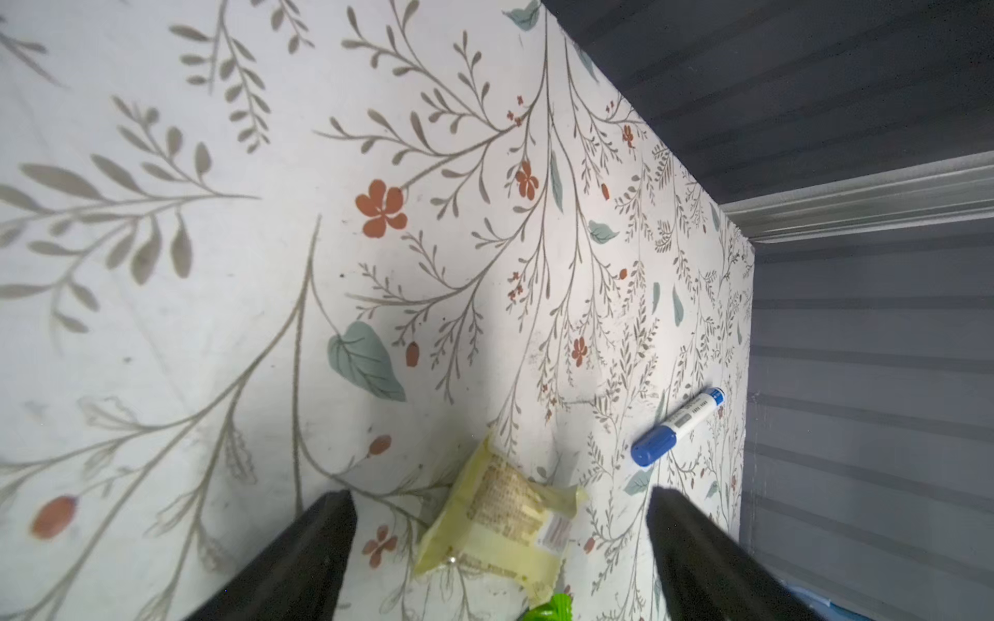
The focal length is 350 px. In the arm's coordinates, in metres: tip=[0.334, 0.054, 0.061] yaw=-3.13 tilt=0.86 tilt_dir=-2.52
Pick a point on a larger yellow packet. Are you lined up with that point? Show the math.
Larger yellow packet: at (498, 531)
Going straight down, the gripper lands at: (410, 454)
Offset right in the image ≈ 0.025 m
Offset up in the image ≈ -0.028 m
Image right, in the arm's axes = (cos(yaw), sin(yaw)) = (cos(-3.13), sin(-3.13)) = (-1.000, -0.012)
Image up, in the arm's axes = (-sin(yaw), cos(yaw)) = (0.012, -1.000)
Move = offset right × image right + offset up × image up = 0.025 × (-1.000, -0.012) + (-0.028) × (0.012, -1.000) = (-0.025, 0.028) m
New position = tip + move = (0.334, 0.054) + (-0.025, 0.028) = (0.309, 0.082) m
Distance to move = √((-0.025)² + 0.028²) = 0.038 m
Lined up (within 0.02 m)? 0.038 ≥ 0.02, so no
